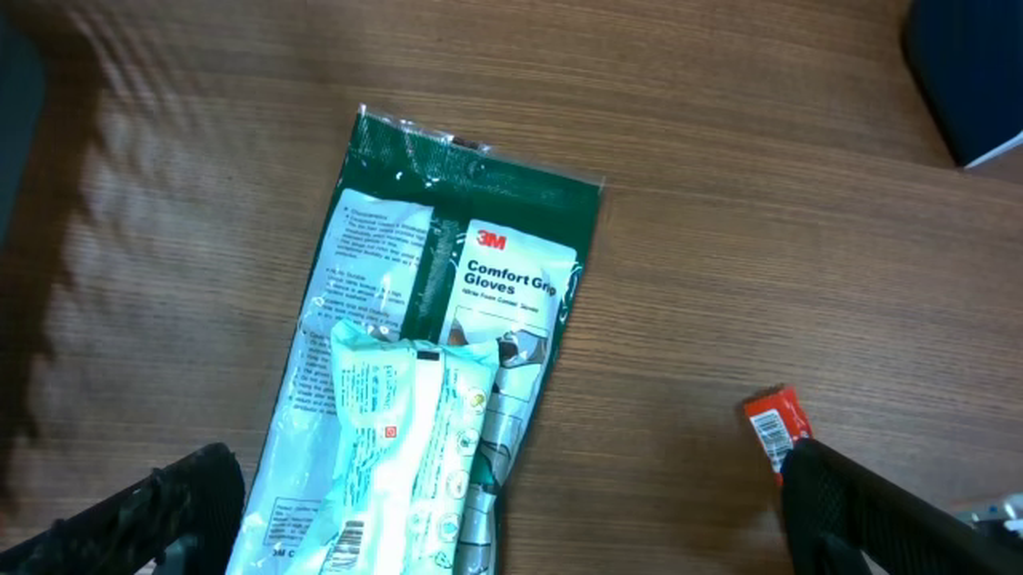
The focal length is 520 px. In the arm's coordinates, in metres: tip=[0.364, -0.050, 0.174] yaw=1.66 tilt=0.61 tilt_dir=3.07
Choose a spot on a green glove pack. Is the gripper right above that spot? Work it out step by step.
Green glove pack: at (515, 294)
Where the gripper would land: (474, 406)
Gap right in the picture ~ 0.021 m
Gap up in the picture ~ 0.055 m
Picture right, in the arm's axes = (cos(yaw), sin(yaw)) = (cos(1.66), sin(1.66)) = (-0.089, 0.996)
Picture up, in the arm's axes = (-sin(yaw), cos(yaw)) = (-0.996, -0.089)
Move = gap right * picture right + gap up * picture up = 0.021 * (-0.089, 0.996) + 0.055 * (-0.996, -0.089) = (-0.057, 0.016) m
New position = tip + move = (0.364, -0.050) + (-0.057, 0.016) = (0.307, -0.034) m
Distance to move = sqrt((-0.057)**2 + 0.016**2) = 0.059 m
Lined up (within 0.02 m)? 0.059 >= 0.02, so no
